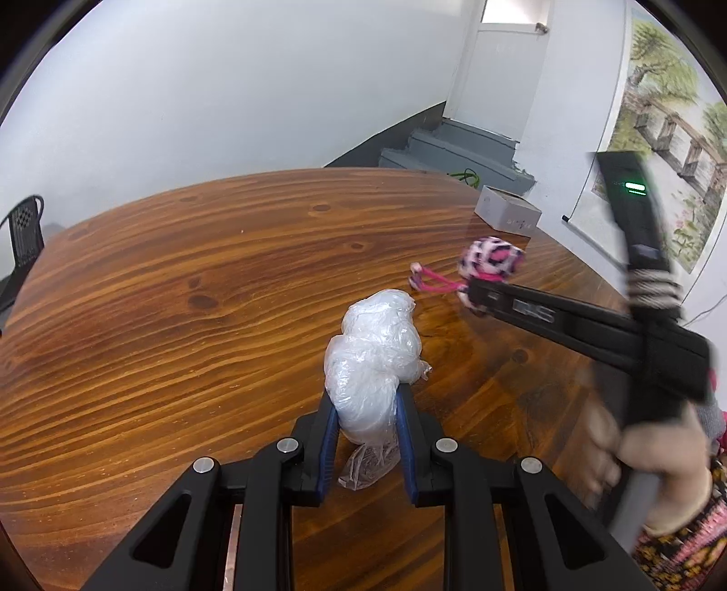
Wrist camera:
Compute the norm of the vector from the surface at (238, 160) to the surface at (192, 361).
Answer:
1604 mm
Please tell me the depth of the surface at (465, 222) as seen from the camera.
Answer:
430 mm
How far from the camera would you say the surface at (400, 347) is?
Answer:
120 mm
the surface at (192, 361) or the surface at (261, 164) nearer to camera
Answer:
the surface at (192, 361)
distance camera the surface at (465, 538)
Answer:
43 mm
